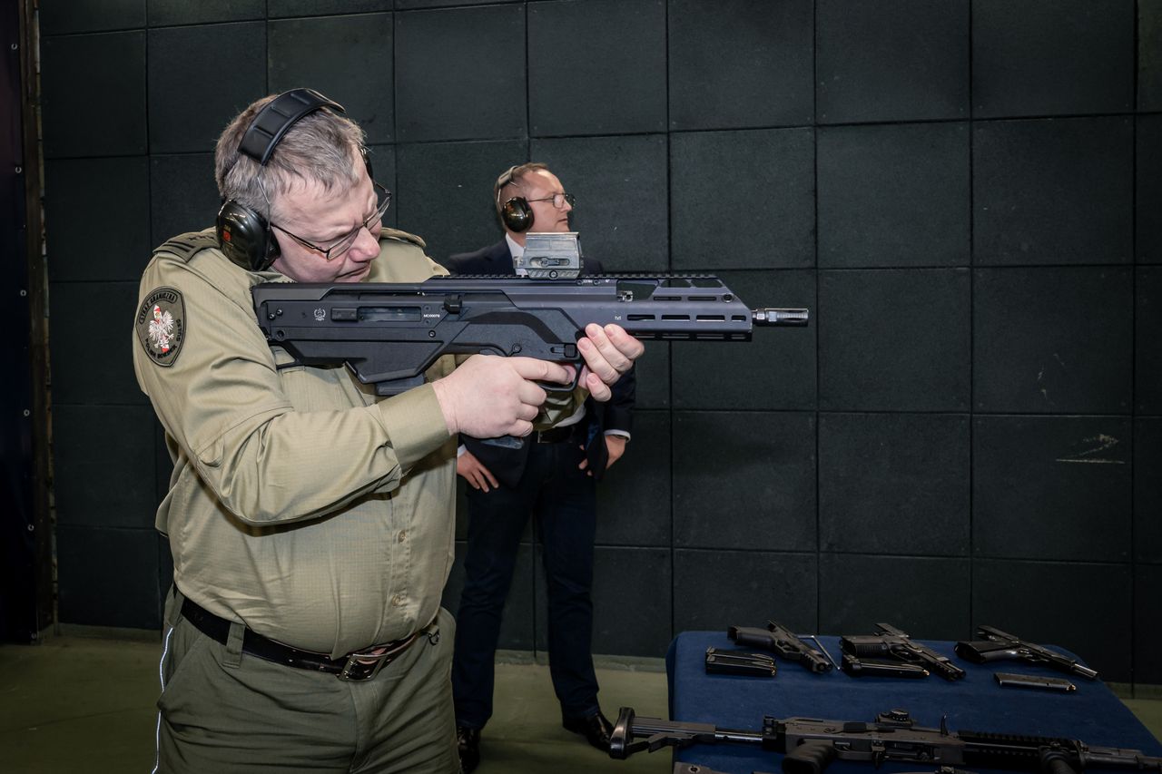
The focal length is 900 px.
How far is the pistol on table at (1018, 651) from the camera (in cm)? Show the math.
Edges: (954, 651), (1097, 672)
Physical span ~ 30.7 cm
Span in pixels = sqrt((1097 - 954)**2 + (672 - 651)**2) = 145 px
Depth = focal length * physical span / span in pixels = 900 * 30.7 / 145 = 190.6 cm
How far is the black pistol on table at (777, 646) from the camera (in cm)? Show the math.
Edges: (728, 628), (834, 667)
Physical span ~ 24.9 cm
Span in pixels = sqrt((834 - 728)**2 + (667 - 628)**2) = 113 px
Depth = focal length * physical span / span in pixels = 900 * 24.9 / 113 = 198.3 cm
